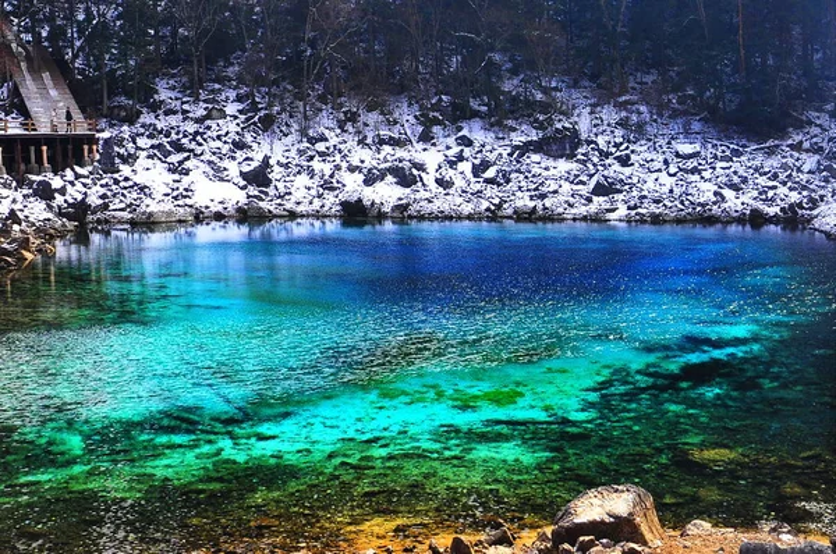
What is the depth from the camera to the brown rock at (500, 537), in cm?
1049.2
